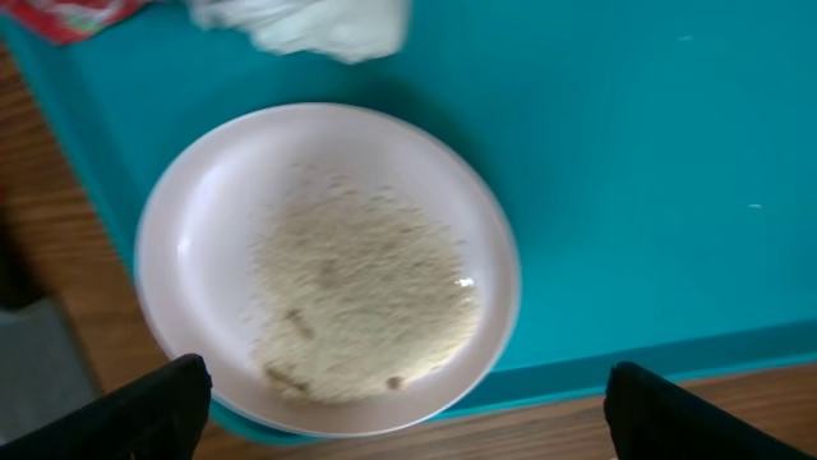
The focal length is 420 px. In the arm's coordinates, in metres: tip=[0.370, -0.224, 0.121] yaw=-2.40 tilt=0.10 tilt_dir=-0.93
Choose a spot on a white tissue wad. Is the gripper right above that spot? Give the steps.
White tissue wad: at (350, 30)
Where the gripper would land: (406, 218)
Gap right in the image ≈ -0.021 m
Gap up in the image ≈ 0.080 m
Image right, in the arm's axes = (cos(yaw), sin(yaw)) = (cos(-2.40), sin(-2.40)) = (-0.737, -0.675)
Image up, in the arm's axes = (-sin(yaw), cos(yaw)) = (0.675, -0.737)
Move = gap right · image right + gap up · image up = -0.021 · (-0.737, -0.675) + 0.080 · (0.675, -0.737) = (0.069, -0.045) m
Target = tip + move = (0.370, -0.224) + (0.069, -0.045) = (0.439, -0.269) m
Distance to move = √(0.069² + (-0.045)²) = 0.082 m
Lined up (within 0.02 m)? 0.082 ≥ 0.02, so no
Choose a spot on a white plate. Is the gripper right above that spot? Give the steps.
White plate: at (227, 179)
Where the gripper would land: (406, 218)
Gap right in the image ≈ -0.082 m
Gap up in the image ≈ 0.020 m
Image right, in the arm's axes = (cos(yaw), sin(yaw)) = (cos(-2.40), sin(-2.40)) = (-0.737, -0.675)
Image up, in the arm's axes = (-sin(yaw), cos(yaw)) = (0.675, -0.737)
Move = gap right · image right + gap up · image up = -0.082 · (-0.737, -0.675) + 0.020 · (0.675, -0.737) = (0.074, 0.041) m
Target = tip + move = (0.370, -0.224) + (0.074, 0.041) = (0.444, -0.183) m
Distance to move = √(0.074² + 0.041²) = 0.085 m
Lined up (within 0.02 m)? 0.085 ≥ 0.02, so no
